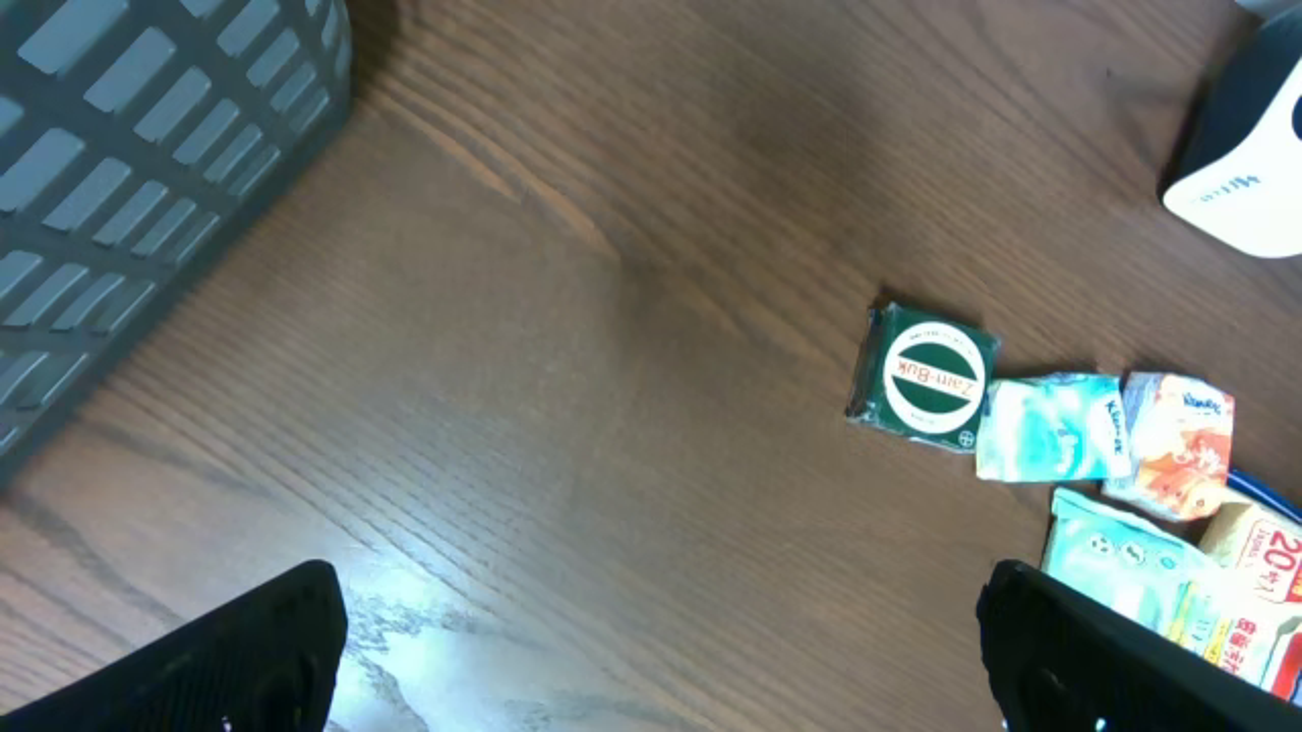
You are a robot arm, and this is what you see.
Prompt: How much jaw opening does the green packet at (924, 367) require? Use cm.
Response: Just about 6.4cm.

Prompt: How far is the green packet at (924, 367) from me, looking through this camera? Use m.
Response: About 0.330m from the camera.

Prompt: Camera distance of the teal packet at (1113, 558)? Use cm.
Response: 34.4cm or so.

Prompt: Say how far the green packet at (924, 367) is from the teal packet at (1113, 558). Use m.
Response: I'd say 0.147m.

